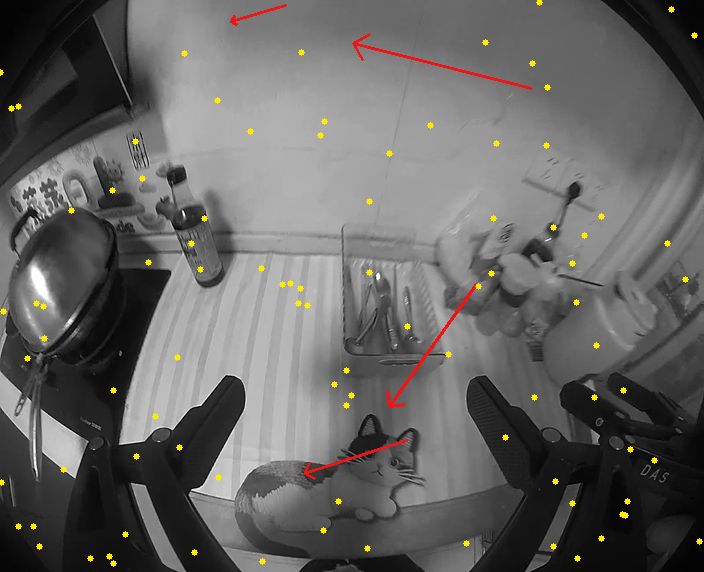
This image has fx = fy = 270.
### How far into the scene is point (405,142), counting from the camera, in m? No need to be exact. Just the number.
0.37

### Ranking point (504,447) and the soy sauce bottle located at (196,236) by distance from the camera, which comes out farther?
soy sauce bottle located at (196,236)

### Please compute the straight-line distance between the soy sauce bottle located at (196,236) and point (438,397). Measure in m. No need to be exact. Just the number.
0.47

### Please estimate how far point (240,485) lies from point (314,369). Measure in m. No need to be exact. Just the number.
0.22

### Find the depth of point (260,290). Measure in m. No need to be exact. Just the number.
0.49

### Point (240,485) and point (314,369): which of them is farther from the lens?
point (314,369)

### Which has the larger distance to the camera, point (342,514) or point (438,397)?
point (438,397)

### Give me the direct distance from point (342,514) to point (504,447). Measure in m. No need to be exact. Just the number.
0.33

